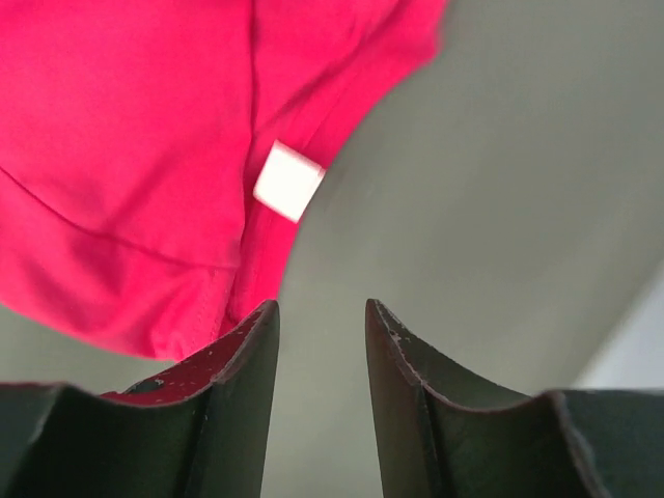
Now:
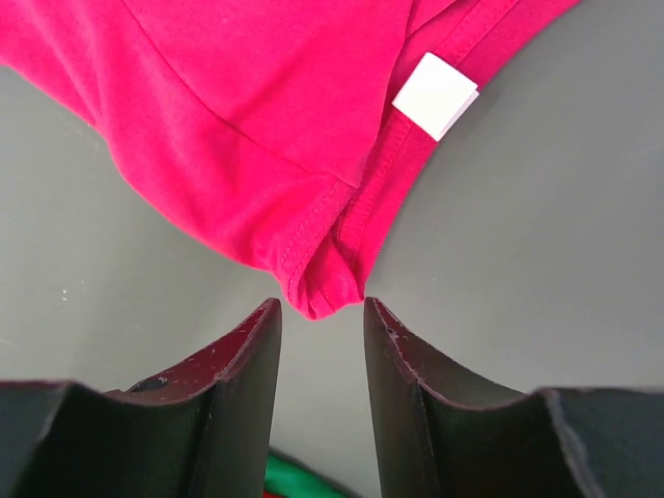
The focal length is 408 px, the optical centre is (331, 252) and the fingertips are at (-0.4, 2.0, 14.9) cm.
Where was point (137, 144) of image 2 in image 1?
[9, 271]
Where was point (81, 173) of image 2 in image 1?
out of view
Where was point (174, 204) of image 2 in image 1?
[59, 318]
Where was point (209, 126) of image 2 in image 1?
[80, 241]
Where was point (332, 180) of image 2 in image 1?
[211, 269]
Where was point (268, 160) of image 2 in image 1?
[147, 260]
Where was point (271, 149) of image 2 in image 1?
[149, 250]
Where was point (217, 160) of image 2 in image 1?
[95, 271]
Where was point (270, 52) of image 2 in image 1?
[129, 165]
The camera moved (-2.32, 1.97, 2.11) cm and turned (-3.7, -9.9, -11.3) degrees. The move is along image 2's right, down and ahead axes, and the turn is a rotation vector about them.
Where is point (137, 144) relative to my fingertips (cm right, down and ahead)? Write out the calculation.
In image 1: (9, 271)
Lens distortion: small
With the camera's turn undone = (9, 271) rotated by (3.7, 9.9, 11.3) degrees = (114, 194)
Disparity in y = 194 − 144 = 50 px
Pixels from centre = 194 − 252 = -58 px
Depth = (focal length × move down − pixels from centre × move ahead) / disparity = (408 × 1.97 − (-58) × 2.11) / 50 = (803.76 − (-122.38)) / 50 = 926.14 / 50 = 18.5 cm
Right of the camera = (x − centre x) × depth / focal length = (137 − 331) × 18.5 / 408 = -8.8 cm
Down from the camera = (y − centre y) × depth / focal length = (144 − 252) × 18.5 / 408 = -4.9 cm
Offset = (right, down, depth) − fingertips = (-8.8, -4.9, 18.5) − (-0.4, 2.0, 14.9) = (-8.4, -6.9, 3.6) cm
Between the fingers? no
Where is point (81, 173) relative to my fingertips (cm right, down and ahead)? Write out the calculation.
In image 1: out of view, so can't triangulate
Depth ≈ 21.4 cm
Right of the camera ≈ -13.3 cm
Down from the camera ≈ -4.2 cm
Offset = (right, down, depth) − fingertips = (-13.3, -4.2, 21.4) − (-0.4, 2.0, 14.9) = (-12.9, -6.2, 6.5) cm
Between the fingers? no
